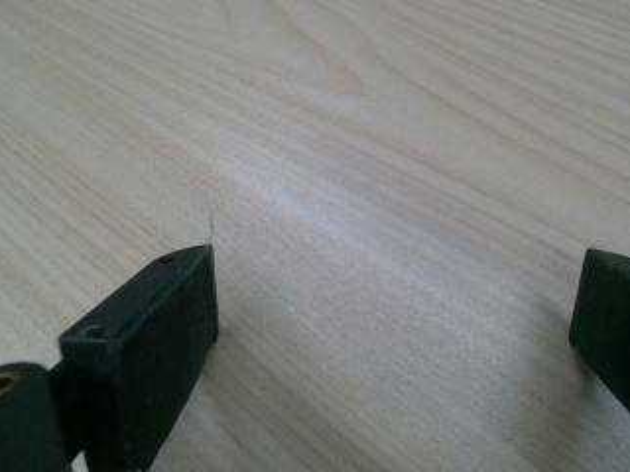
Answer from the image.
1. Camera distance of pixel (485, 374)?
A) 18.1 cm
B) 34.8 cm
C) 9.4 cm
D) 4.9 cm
C
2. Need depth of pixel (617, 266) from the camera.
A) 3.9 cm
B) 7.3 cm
B
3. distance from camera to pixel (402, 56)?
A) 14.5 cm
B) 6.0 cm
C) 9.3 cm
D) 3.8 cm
A
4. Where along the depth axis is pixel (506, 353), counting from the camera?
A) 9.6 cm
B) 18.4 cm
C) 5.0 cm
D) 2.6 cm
A
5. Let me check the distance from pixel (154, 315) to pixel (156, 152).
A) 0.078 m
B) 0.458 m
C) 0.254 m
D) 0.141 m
A
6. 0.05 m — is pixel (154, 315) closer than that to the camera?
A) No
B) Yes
A
